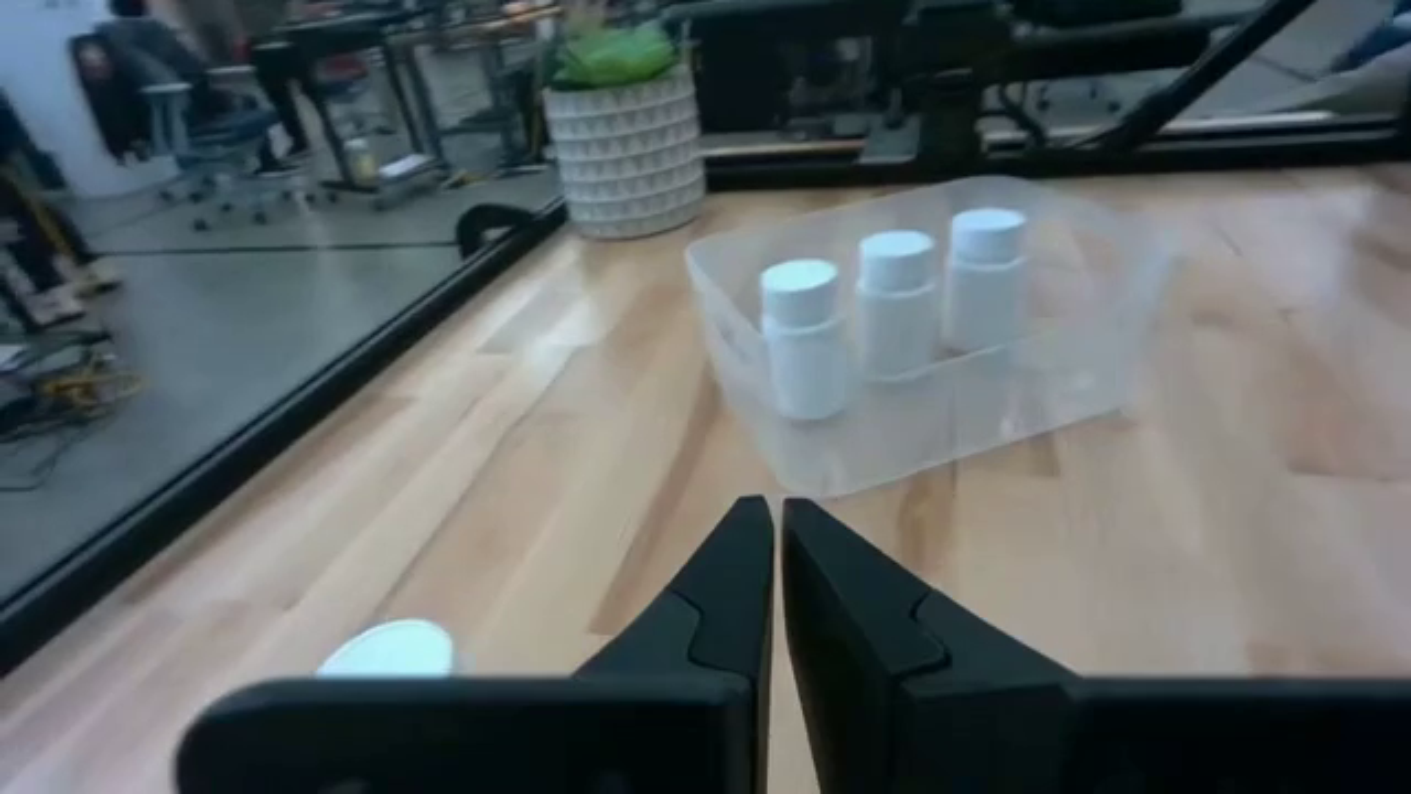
In the real world, how wide is the bottle at (801, 323)?
A. 4.7 inches
B. 0.7 inches
C. 2.5 inches
D. 1.3 inches
=> D. 1.3 inches
Work out how far the white cap at (986, 230) is from the camera's viewpoint.
A. 6.7 inches
B. 14.2 inches
=> B. 14.2 inches
